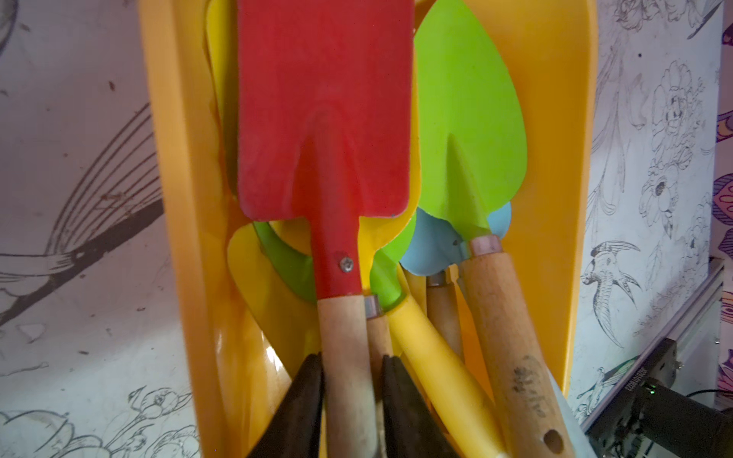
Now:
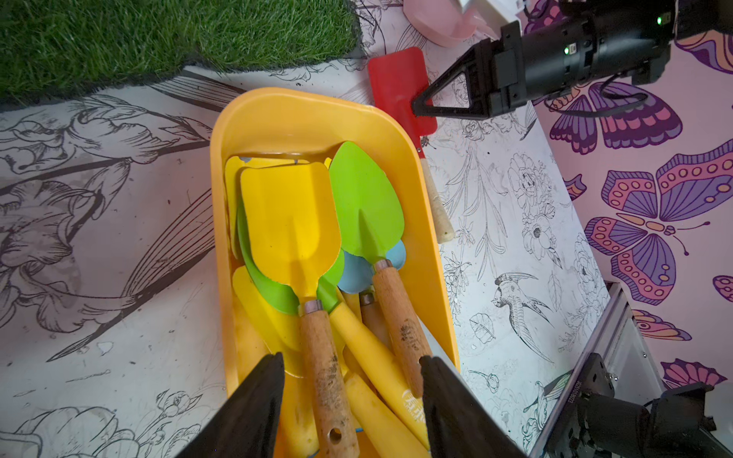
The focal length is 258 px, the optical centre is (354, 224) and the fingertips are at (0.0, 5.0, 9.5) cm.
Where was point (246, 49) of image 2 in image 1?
out of view
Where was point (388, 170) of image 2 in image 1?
[511, 65]
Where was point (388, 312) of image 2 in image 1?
[490, 332]
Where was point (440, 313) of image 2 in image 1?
[555, 323]
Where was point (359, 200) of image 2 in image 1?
[451, 117]
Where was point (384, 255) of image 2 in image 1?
[487, 224]
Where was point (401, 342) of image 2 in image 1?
[512, 394]
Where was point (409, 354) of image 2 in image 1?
[524, 418]
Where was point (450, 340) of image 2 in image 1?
[562, 365]
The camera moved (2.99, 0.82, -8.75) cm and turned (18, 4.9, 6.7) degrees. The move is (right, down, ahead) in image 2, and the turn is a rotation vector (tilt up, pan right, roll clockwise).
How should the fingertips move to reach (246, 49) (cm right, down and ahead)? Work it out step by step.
Match in image 1: out of view, so can't triangulate
Estimated depth ~ 21.2 cm
Right of the camera ~ -8.9 cm
Down from the camera ~ -13.5 cm
Offset = (right, down, depth) - fingertips = (-8.9, -13.5, 21.2) - (0.0, 5.0, 9.5) = (-8.9, -18.5, 11.7) cm
Between the fingers? no
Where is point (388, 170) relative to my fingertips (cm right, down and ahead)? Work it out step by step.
Match in image 1: (511, 65)
Lens distortion: small
Corrected for the turn = (511, 65) rotated by (-18, -4.9, -6.7) degrees = (453, 153)
Disparity in x = 453 - 388 = 65 px
Pixels from centre = 453 - 354 = 99 px
Depth = (focal length * move right - pixels from centre * move ahead) / disparity = (258 * 2.99 - 99 * (-8.75)) / 65 = (771.42 - (-866.25)) / 65 = 1637.67 / 65 = 25.2 cm
Right of the camera ~ 3.3 cm
Down from the camera ~ -4.9 cm
Offset = (right, down, depth) - fingertips = (3.3, -4.9, 25.2) - (0.0, 5.0, 9.5) = (3.3, -9.9, 15.7) cm
Between the fingers? no
